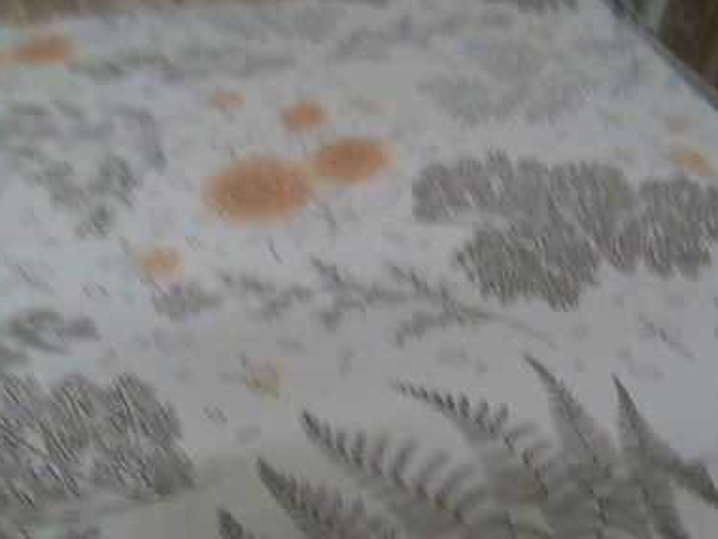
**Question:** Would you say the spot at (528,314) is behind the spot at (67,468), depth-wise, from the camera's view? (yes/no)
**Answer:** Yes

**Question:** For the spot at (654,524) and the spot at (34,399), whose distance to the camera is larger?
**Answer:** spot at (34,399)

**Question:** Estimate depth: the spot at (93,34). Give it in cm.
**Answer:** 38.6

**Question:** Give me the range from the camera to the spot at (437,513). Give it in cm.
**Answer:** 19.0

